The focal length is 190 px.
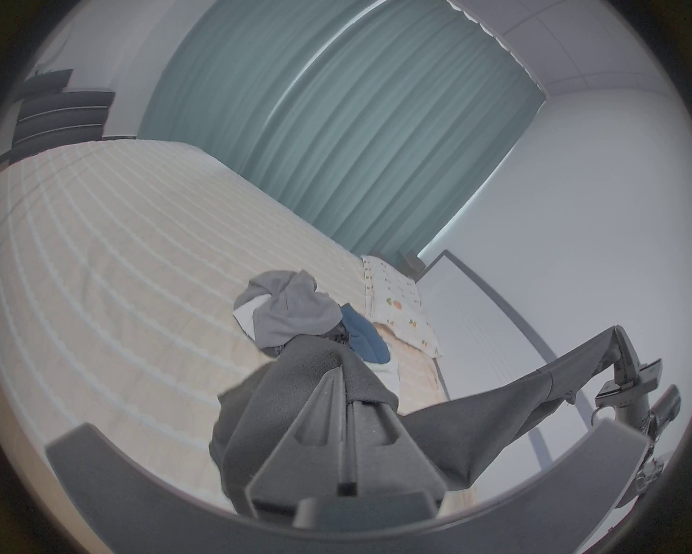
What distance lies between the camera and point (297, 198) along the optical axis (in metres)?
1.452

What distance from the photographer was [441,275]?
115.2 cm

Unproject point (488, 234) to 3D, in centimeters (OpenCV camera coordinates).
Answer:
(90.0, -26.4, 98.7)

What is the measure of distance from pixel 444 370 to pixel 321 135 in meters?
1.703

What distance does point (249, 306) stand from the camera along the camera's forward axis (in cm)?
39.5

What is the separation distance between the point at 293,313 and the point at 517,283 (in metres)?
0.943

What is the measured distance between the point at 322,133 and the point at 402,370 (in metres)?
1.595

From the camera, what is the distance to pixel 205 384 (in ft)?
0.820

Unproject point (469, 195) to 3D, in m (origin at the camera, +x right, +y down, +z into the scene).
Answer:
(1.081, -0.708, 1.360)

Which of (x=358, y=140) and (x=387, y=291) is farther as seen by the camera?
(x=358, y=140)

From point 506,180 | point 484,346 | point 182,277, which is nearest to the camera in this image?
point 182,277

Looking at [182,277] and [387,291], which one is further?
[387,291]

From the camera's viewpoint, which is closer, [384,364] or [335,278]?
[384,364]

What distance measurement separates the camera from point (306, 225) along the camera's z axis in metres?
1.149

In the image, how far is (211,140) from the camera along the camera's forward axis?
119.1cm

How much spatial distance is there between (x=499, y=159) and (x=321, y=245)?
172.0 centimetres

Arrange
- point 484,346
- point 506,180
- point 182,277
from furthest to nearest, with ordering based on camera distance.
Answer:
point 506,180 → point 484,346 → point 182,277

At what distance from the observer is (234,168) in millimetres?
1327

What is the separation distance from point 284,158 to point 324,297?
1.363 meters

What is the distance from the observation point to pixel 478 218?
1.149 m

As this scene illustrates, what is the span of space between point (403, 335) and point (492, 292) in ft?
1.601

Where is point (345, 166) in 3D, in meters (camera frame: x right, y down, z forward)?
(-0.001, -0.853, 1.324)

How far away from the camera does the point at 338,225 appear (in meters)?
1.551
